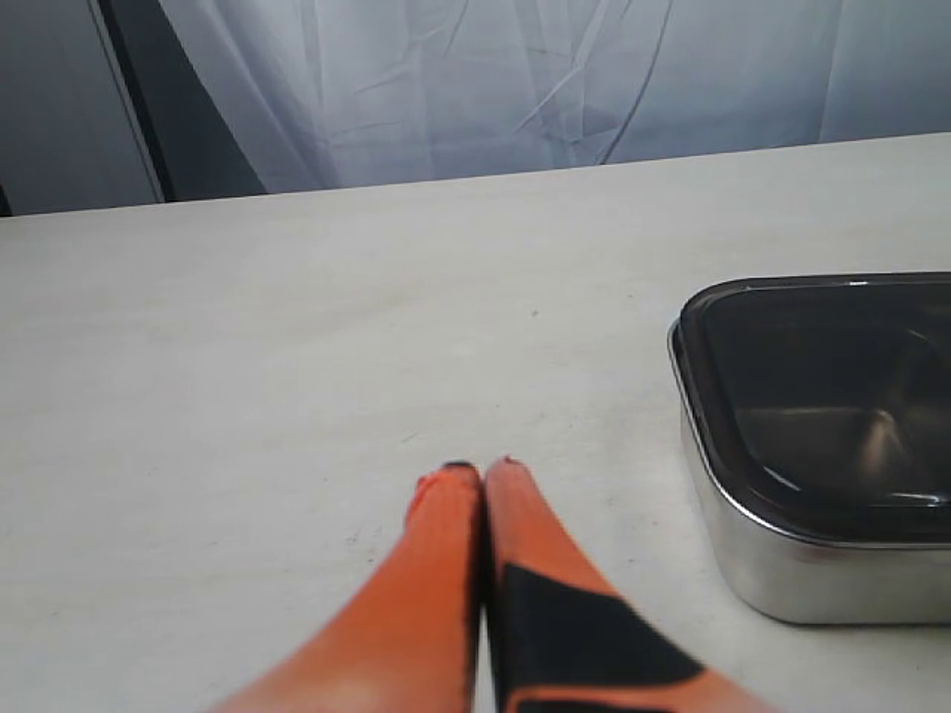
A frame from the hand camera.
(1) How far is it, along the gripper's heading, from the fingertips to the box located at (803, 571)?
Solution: around 12.5 centimetres
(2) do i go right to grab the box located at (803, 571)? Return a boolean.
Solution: true
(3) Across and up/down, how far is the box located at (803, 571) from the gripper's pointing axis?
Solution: 12.1 centimetres to the right, then 11.2 centimetres down
